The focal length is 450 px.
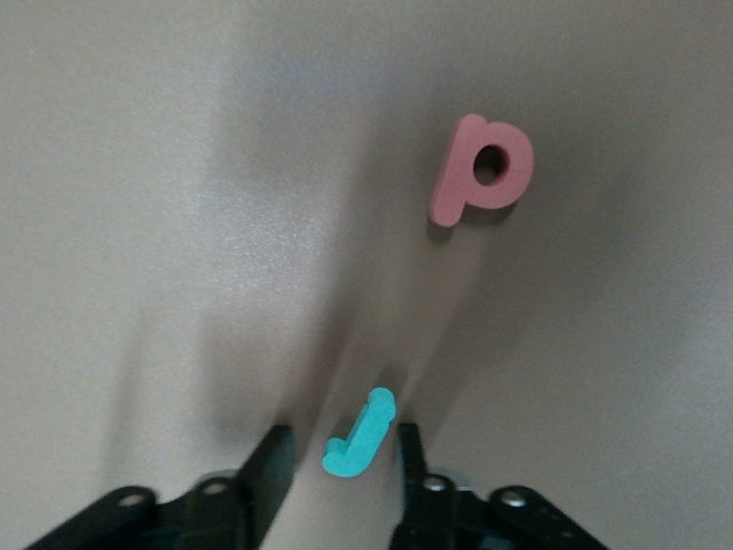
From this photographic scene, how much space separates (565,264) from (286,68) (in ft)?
0.340

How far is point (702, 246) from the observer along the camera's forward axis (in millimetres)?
141

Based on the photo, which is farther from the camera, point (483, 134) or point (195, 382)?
point (195, 382)

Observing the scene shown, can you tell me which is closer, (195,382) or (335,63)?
(335,63)

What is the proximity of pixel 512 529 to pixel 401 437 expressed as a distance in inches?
2.04

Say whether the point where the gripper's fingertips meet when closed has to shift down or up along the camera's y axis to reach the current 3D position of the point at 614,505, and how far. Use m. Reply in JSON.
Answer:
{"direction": "down", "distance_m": 0.021}

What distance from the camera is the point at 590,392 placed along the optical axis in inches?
5.99

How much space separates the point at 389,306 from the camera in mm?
143

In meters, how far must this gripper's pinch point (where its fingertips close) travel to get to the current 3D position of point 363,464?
0.018

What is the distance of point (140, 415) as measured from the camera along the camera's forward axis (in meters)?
0.149

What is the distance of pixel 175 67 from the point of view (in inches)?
4.92

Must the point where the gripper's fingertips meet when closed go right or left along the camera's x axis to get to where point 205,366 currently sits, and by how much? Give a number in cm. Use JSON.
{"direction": "left", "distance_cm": 4.4}

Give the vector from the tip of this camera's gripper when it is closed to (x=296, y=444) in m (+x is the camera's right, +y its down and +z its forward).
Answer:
(-0.015, -0.005, -0.011)

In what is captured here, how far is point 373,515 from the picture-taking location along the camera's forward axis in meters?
0.161

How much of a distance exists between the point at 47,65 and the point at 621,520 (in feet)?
0.792

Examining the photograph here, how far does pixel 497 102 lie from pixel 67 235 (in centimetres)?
13.6

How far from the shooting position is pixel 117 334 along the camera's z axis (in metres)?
0.143

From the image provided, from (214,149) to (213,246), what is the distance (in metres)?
0.029

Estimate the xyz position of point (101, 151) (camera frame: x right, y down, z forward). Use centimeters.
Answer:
(-7.9, -3.8, 13.0)

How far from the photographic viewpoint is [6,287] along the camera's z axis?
5.43 inches

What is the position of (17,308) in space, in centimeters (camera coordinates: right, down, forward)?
(-11.2, 0.9, 14.0)

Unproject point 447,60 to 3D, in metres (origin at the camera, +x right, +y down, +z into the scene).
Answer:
(0.022, -0.063, 0.127)

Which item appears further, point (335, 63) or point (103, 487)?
point (103, 487)

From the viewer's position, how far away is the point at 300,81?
127 millimetres
